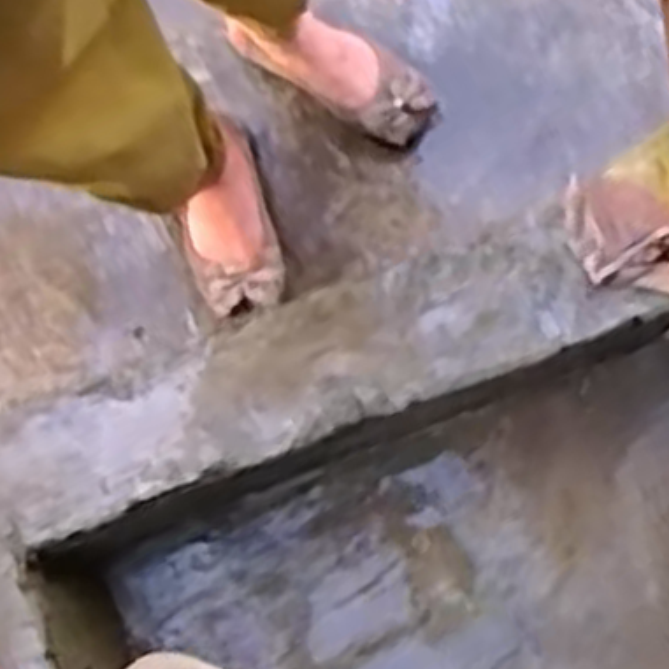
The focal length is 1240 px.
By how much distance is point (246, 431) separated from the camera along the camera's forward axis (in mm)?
1044

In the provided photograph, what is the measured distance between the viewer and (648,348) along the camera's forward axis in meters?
1.186

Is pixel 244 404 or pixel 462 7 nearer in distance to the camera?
pixel 244 404

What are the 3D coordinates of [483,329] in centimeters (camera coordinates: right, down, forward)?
(12.6, -0.4, 104.0)

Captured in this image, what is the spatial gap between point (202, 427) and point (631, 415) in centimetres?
41.4

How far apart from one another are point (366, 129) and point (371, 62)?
0.223 feet

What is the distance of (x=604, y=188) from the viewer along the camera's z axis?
105.1cm

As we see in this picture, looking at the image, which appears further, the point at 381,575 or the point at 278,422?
the point at 381,575

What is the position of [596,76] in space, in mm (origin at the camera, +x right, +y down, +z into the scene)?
(266, -263, 1232)

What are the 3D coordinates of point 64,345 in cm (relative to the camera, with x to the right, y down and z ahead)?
(-26.5, 0.8, 126.8)

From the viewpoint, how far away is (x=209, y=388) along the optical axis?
1058 millimetres

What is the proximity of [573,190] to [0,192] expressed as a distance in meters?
0.612

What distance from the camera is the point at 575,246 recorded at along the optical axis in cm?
102.8

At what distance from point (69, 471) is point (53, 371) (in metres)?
0.216

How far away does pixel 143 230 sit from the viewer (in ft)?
4.189

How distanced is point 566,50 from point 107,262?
514 mm

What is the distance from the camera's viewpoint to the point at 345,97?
122.4 centimetres

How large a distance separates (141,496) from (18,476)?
107 mm

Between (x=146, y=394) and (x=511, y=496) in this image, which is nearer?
(x=146, y=394)

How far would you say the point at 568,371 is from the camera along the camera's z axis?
1.199 metres

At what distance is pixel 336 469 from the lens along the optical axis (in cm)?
119.7
